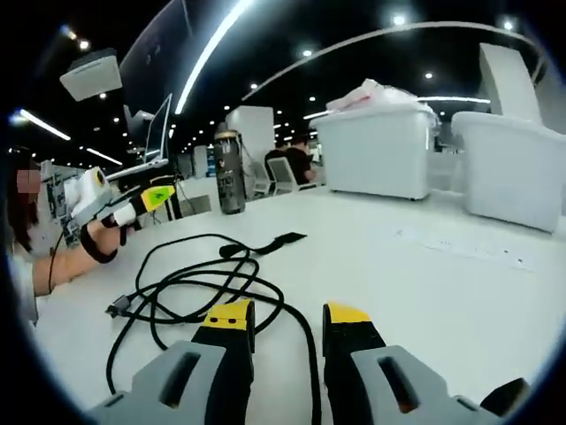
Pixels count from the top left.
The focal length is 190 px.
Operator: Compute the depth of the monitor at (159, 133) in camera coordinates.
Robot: I'd estimate 49.9 centimeters.
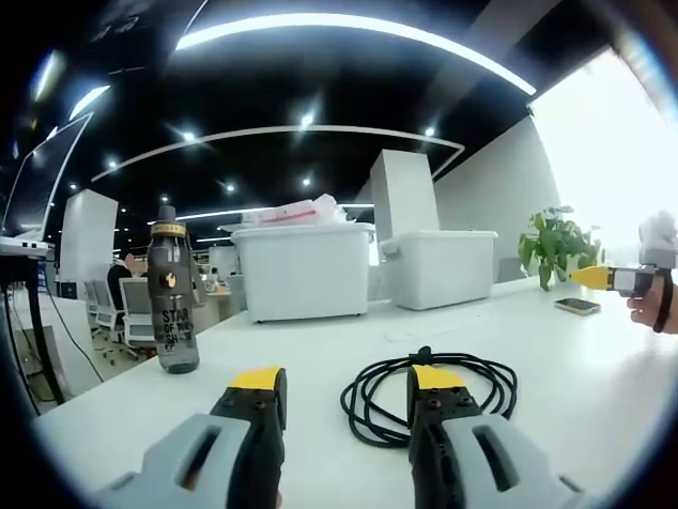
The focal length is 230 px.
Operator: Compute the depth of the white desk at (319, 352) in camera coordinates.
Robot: I'd estimate 36.1 centimeters.
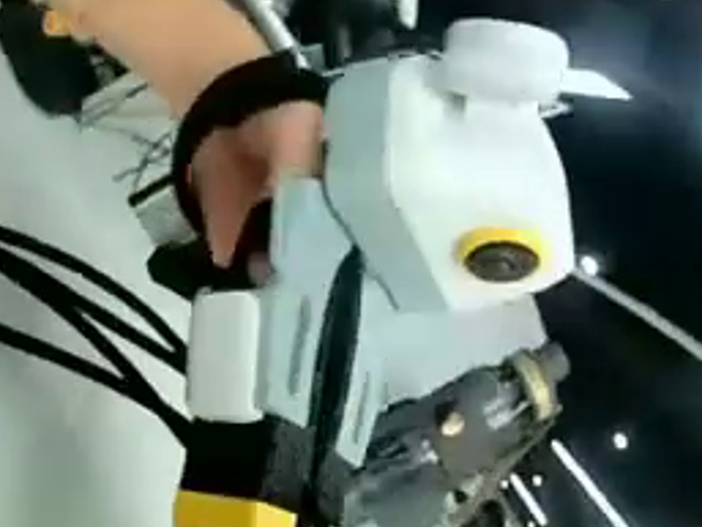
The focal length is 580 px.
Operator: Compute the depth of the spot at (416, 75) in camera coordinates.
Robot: I'd estimate 16.5 centimeters.
